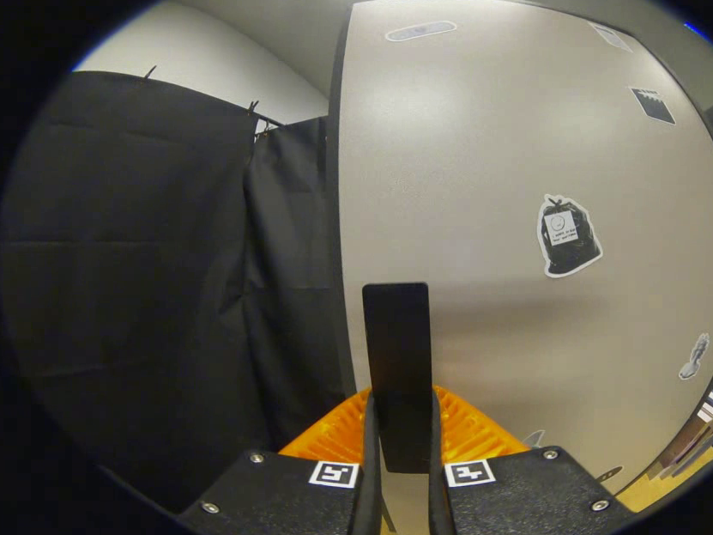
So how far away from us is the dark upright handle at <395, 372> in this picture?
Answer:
129 millimetres
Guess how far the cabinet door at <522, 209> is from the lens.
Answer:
129 millimetres
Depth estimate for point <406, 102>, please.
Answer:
146 millimetres
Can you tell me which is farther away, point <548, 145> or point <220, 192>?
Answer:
point <220, 192>
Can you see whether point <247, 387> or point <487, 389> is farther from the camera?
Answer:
point <247, 387>
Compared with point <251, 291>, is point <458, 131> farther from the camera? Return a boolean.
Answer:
false
